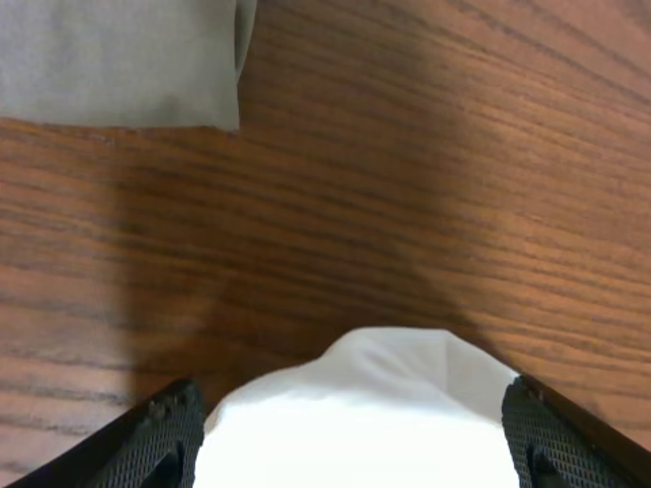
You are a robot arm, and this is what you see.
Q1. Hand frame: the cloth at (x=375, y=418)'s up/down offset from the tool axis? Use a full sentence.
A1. In the gripper's frame, the cloth at (x=375, y=418) sits relative to its pointing line, up or down, at 1.4 inches down.

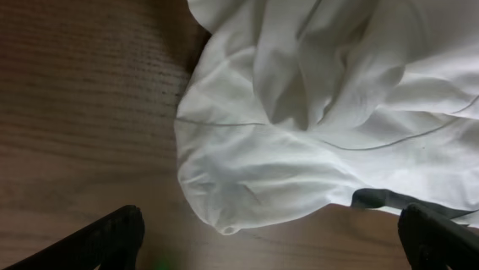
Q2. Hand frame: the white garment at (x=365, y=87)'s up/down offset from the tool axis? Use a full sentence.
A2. In the gripper's frame, the white garment at (x=365, y=87) sits relative to its pointing line, up or down, at 1.8 inches up.

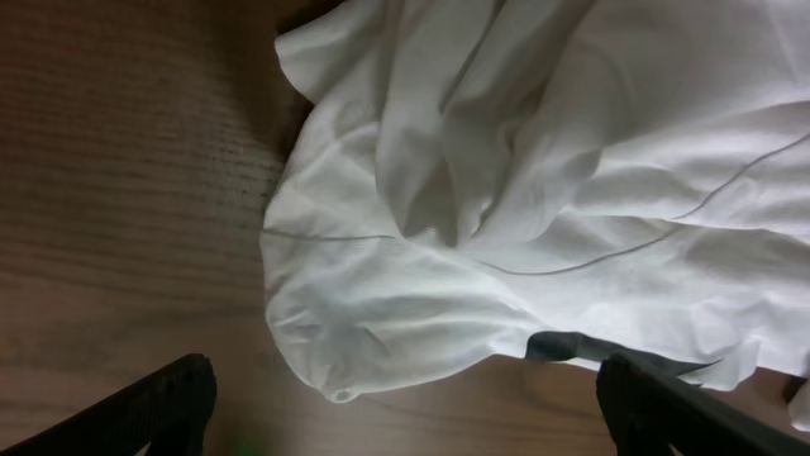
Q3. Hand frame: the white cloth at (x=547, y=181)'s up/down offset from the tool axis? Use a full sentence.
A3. In the gripper's frame, the white cloth at (x=547, y=181) sits relative to its pointing line, up or down, at 1.8 inches up.

